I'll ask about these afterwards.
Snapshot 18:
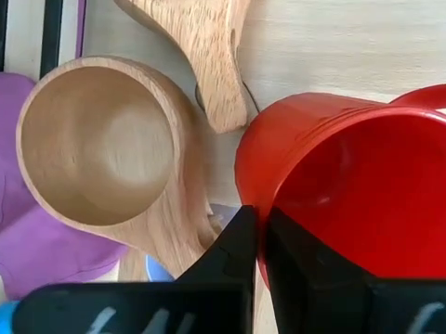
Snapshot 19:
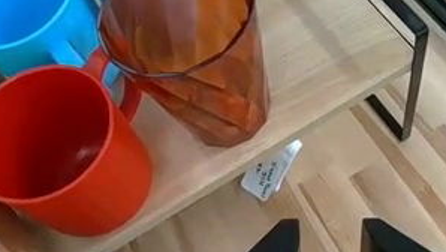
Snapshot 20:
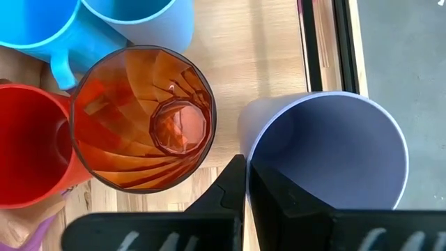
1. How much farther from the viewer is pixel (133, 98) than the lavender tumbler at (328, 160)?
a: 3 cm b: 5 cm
b
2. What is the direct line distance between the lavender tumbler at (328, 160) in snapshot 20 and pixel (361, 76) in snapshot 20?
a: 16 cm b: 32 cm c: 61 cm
b
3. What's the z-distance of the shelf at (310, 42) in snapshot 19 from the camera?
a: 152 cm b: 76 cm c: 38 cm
c
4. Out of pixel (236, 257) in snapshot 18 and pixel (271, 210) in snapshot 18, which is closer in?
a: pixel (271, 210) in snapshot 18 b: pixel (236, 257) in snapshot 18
b
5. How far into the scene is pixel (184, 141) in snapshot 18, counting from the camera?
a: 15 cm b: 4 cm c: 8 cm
a
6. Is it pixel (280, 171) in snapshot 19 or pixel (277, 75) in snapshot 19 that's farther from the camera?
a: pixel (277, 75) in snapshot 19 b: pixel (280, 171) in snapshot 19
b
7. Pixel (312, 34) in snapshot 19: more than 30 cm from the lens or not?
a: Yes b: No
a
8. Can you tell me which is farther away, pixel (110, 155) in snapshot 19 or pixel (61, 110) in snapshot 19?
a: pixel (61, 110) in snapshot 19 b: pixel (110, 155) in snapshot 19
a
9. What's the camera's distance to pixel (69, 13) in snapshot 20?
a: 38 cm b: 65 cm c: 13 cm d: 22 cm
d
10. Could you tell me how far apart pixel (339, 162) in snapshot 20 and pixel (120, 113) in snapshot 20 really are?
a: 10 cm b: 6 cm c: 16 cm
c
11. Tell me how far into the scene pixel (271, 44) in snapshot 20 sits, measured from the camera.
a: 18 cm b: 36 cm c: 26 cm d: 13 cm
c
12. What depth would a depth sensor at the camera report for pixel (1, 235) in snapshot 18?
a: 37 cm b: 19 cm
a
